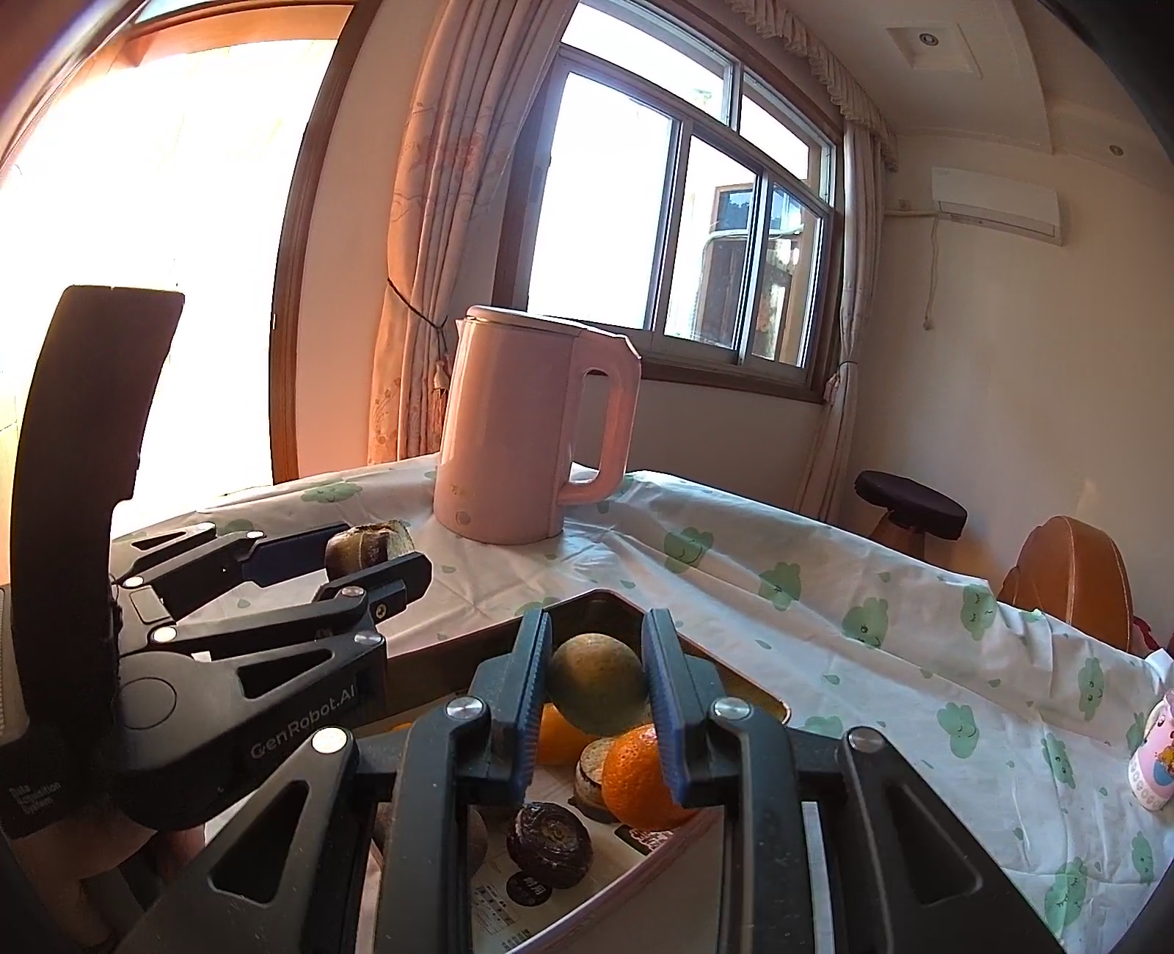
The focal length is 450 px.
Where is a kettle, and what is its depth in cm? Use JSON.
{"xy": [514, 434], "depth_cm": 40.1}
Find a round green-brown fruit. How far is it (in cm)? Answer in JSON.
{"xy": [599, 683], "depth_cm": 10.2}
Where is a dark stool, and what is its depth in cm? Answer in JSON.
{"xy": [910, 507], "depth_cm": 160.0}
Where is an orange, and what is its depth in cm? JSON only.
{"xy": [639, 778], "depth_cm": 14.0}
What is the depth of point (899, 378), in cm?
197.3
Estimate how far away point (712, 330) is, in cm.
167.4
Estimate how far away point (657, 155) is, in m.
1.218
